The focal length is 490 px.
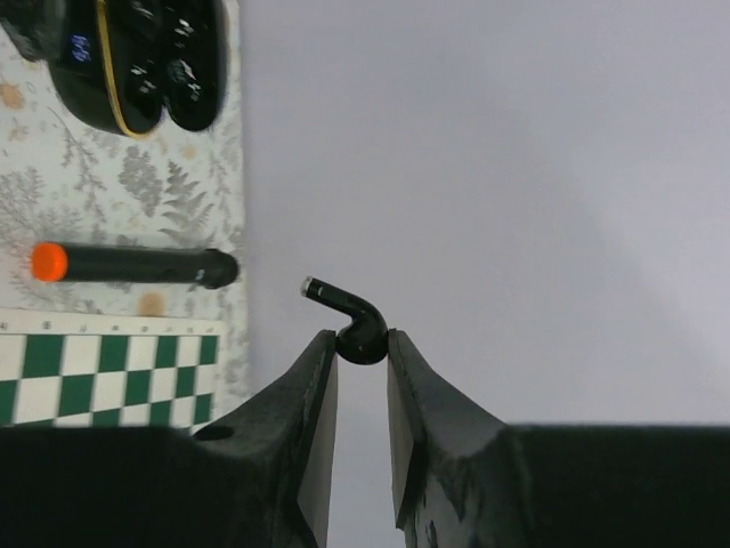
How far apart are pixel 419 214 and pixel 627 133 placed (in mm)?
242

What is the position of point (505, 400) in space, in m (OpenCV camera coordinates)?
(0.171, 0.153, 0.596)

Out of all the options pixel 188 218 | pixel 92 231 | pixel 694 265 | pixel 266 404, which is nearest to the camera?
pixel 266 404

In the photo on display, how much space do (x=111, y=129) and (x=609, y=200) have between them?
51.0 centimetres

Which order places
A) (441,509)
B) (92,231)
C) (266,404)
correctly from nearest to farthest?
(441,509) < (266,404) < (92,231)

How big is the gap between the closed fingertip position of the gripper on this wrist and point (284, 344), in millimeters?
571

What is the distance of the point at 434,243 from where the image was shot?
611 mm

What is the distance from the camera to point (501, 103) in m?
0.567

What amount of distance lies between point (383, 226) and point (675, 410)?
0.389m

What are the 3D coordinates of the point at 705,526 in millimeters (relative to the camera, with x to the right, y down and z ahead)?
(21, 15, 30)

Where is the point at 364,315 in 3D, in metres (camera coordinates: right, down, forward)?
(0.000, 0.012, 0.143)

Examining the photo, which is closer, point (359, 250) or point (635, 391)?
point (635, 391)

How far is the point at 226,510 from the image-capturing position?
0.133ft

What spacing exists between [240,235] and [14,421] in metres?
0.357

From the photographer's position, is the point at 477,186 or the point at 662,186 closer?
the point at 662,186

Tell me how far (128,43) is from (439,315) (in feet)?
1.689

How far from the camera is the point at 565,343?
22.20 inches

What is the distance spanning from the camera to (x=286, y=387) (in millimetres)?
97

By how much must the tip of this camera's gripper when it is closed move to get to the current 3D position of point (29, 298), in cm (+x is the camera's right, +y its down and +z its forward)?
(-28.3, 0.1, 26.3)

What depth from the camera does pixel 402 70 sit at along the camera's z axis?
1.988 ft

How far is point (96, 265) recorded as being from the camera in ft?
1.445

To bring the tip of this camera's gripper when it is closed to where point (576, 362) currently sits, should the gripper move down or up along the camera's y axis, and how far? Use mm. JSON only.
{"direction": "down", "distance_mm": 81}

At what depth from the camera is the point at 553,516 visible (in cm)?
3.0

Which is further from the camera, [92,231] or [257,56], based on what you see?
[257,56]

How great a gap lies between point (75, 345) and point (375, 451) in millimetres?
380

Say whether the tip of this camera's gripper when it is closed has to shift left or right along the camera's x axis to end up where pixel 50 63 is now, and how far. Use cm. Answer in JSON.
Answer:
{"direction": "left", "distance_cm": 9.4}

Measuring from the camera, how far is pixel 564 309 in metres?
0.561
